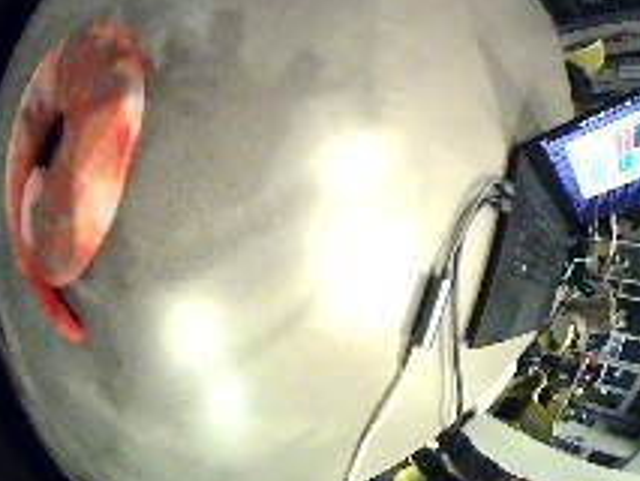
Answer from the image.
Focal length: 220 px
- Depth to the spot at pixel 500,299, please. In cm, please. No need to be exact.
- 20 centimetres.
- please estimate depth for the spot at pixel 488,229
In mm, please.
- 198 millimetres.
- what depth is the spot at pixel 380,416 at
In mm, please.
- 173 millimetres.
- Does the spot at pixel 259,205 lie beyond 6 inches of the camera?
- No.
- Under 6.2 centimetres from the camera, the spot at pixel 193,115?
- No.
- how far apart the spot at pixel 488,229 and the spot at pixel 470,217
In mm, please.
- 55 millimetres.
